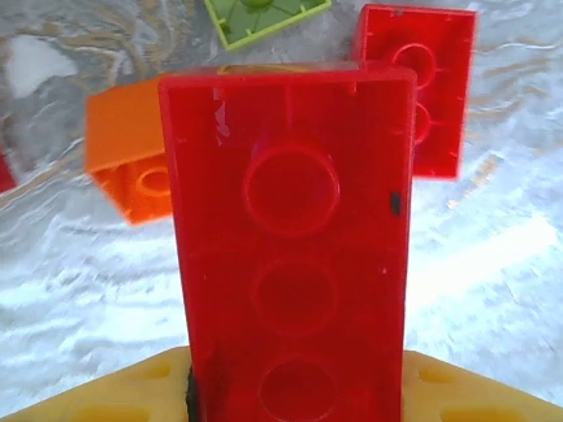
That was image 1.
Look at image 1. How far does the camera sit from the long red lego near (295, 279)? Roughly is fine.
3 inches
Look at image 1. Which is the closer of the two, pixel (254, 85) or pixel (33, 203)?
pixel (254, 85)
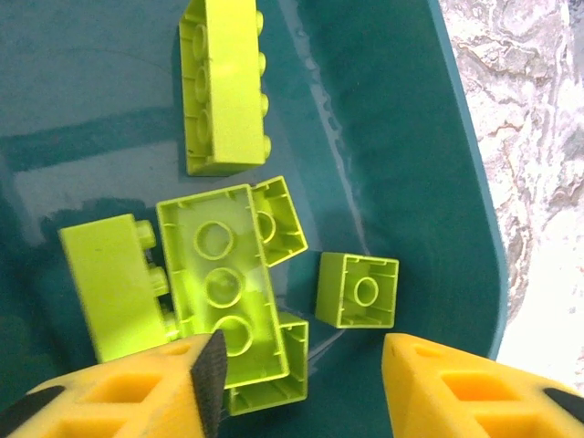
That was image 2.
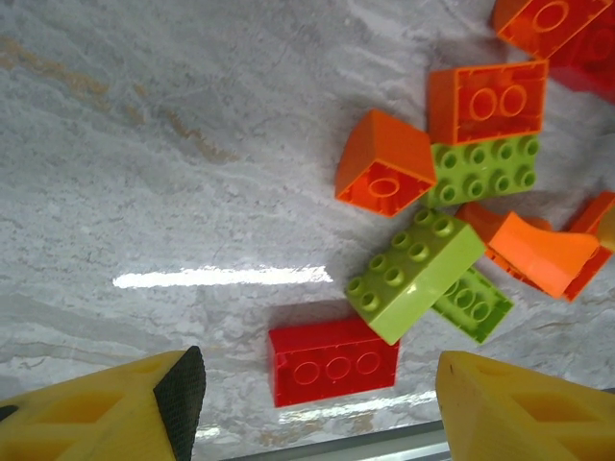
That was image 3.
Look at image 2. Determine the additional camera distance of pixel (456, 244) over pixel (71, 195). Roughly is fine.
1 inch
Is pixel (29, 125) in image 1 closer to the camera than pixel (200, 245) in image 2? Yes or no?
no
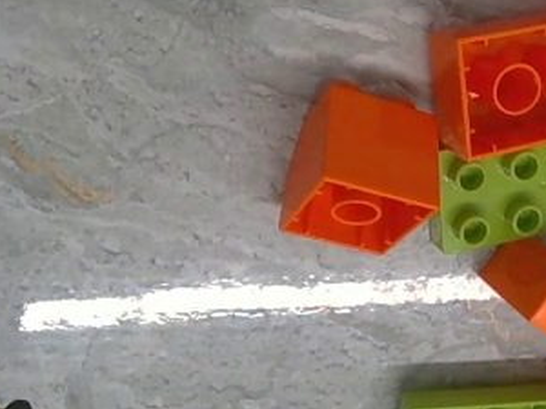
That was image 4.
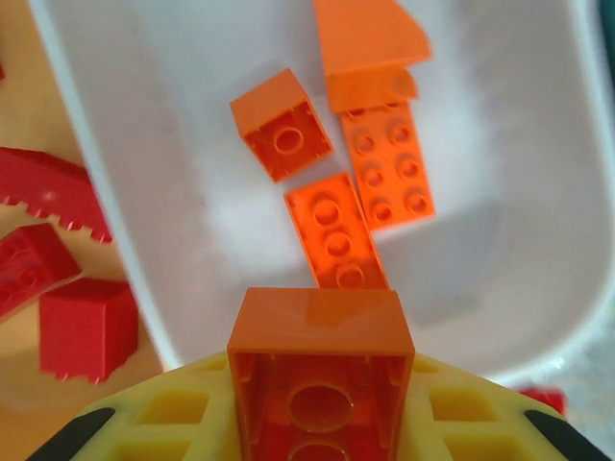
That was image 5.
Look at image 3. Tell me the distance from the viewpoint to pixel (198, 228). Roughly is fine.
6 inches
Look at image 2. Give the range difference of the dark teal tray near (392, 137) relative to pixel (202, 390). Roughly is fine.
3 inches
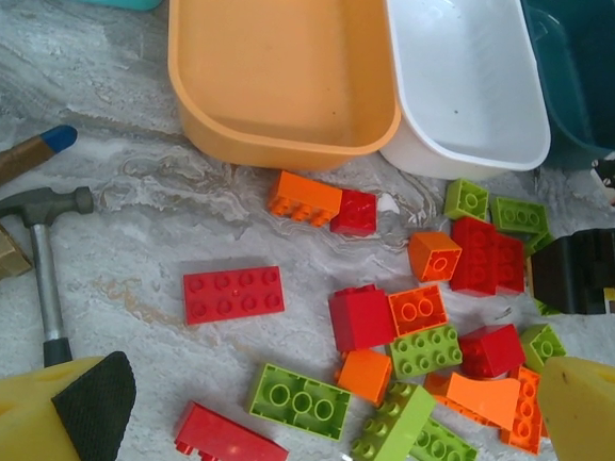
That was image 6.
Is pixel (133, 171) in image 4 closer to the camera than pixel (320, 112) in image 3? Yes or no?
no
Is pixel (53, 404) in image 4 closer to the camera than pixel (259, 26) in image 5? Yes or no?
no
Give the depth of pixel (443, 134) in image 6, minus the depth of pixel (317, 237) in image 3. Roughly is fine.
9 inches
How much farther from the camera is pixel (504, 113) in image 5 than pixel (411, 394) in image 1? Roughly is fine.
4 inches
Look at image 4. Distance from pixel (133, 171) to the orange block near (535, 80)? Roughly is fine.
4 inches
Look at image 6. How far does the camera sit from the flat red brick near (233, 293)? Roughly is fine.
11 inches
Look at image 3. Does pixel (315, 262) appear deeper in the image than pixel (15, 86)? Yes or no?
yes
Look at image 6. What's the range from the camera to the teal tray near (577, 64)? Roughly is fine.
20 inches
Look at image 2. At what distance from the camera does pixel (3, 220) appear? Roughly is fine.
4 inches
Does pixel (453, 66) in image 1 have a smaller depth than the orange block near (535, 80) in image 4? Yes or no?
yes
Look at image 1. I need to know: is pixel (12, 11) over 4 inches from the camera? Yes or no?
yes
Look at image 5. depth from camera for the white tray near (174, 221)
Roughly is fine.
6 inches
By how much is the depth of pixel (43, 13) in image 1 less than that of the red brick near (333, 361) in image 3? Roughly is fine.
1 inch
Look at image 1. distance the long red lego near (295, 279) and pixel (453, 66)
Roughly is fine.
4 inches
